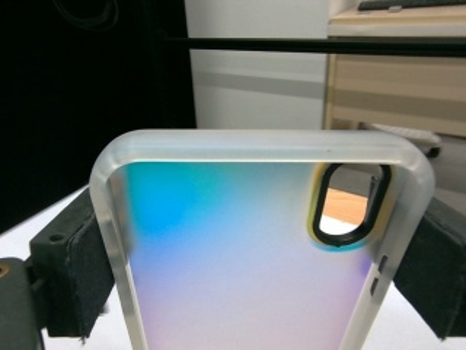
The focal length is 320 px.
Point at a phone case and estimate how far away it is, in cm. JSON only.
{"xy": [239, 279], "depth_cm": 8.1}
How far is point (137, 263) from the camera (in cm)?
8.0
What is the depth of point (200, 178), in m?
0.07
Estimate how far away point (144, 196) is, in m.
0.07
